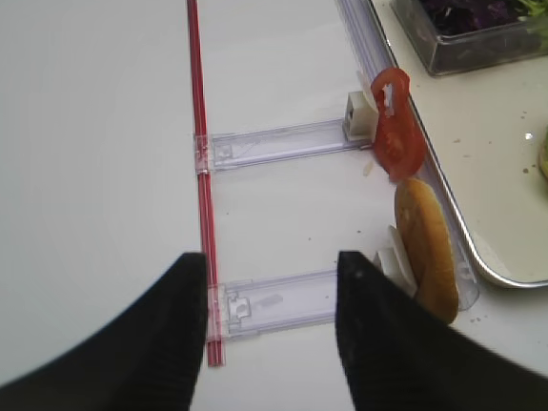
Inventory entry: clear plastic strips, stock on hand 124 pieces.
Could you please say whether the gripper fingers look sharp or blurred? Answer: The gripper fingers look dark and blurred.
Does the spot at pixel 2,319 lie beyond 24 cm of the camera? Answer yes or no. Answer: yes
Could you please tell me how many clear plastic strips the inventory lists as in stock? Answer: 124 pieces
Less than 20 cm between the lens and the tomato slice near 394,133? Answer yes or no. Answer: no
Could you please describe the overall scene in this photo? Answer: A white surface holds a frame-like arrangement of clear plastic strips and a thin red strip, with a few small items along its right side. Trays or containers are partly visible at the right edge. Two dark gripper fingers reach in from the bottom.
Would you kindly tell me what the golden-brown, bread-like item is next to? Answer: It is next to a small white block-like piece.
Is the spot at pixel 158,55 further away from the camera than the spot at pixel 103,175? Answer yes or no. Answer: yes
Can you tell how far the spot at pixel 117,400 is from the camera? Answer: about 6 cm
